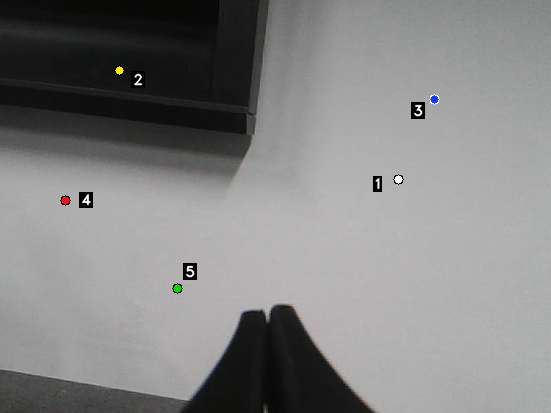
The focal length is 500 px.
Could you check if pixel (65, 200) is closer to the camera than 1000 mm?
yes
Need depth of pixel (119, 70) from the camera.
Approximately 495 mm.
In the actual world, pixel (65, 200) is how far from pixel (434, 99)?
Close to 416 mm.
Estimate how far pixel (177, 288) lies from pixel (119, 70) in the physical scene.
Roughly 243 mm in a straight line.
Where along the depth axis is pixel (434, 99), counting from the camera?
526 mm, roughly.
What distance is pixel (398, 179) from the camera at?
That's 541 mm.
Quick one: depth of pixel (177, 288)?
I'd estimate 567 mm.
